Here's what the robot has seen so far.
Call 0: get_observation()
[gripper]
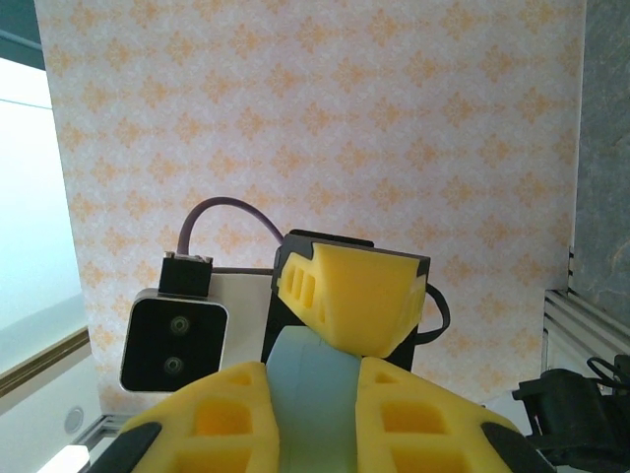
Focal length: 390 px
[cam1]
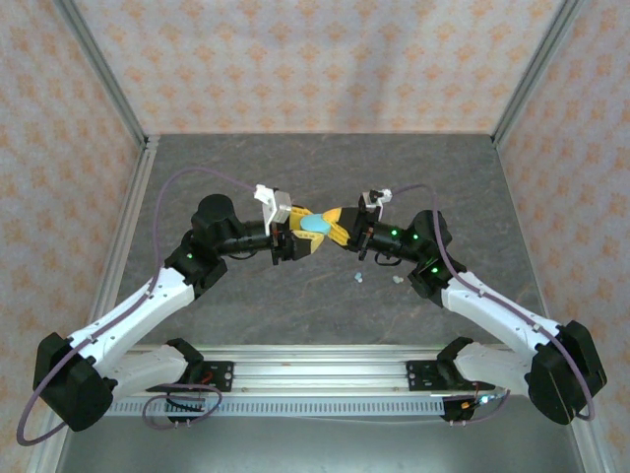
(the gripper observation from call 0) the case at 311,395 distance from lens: 0.07 meters
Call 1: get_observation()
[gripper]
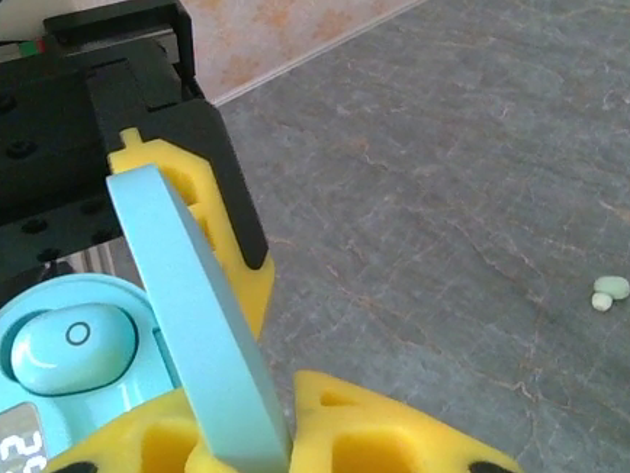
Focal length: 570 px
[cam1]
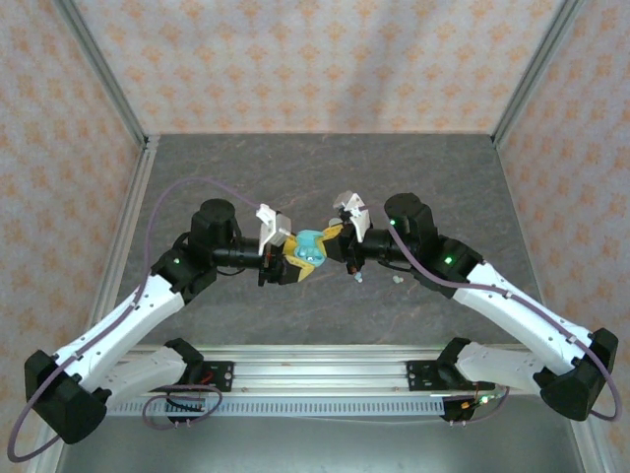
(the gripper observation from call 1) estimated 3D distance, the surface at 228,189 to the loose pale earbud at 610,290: 0.36 meters
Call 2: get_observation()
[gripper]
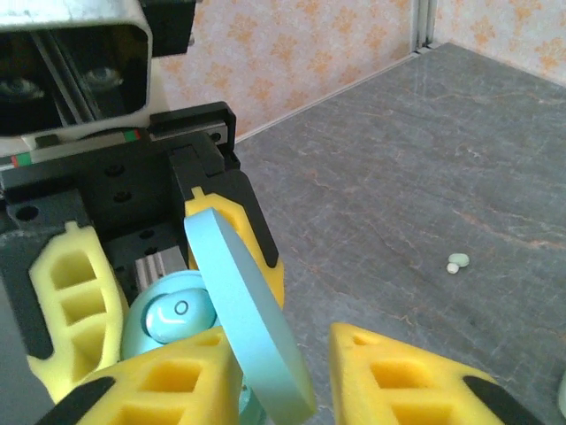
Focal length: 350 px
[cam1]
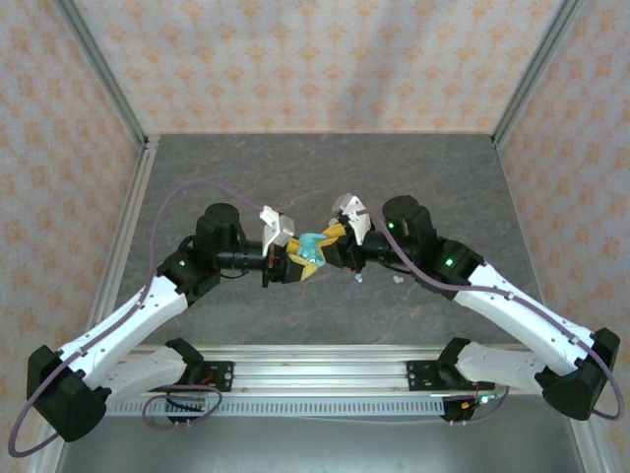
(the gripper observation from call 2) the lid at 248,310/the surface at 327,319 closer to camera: the lid at 248,310
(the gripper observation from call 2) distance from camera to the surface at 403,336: 0.37 meters
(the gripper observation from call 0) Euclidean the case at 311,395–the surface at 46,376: 2.44 meters
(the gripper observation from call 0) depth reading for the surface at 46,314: 2.00 meters
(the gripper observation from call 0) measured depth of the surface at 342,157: 0.70 meters
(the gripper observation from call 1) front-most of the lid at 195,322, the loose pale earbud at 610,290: the lid
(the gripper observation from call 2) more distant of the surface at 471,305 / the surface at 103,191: the surface at 471,305
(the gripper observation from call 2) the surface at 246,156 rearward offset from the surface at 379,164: 0.09 meters
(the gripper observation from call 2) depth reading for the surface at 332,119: 0.65 meters
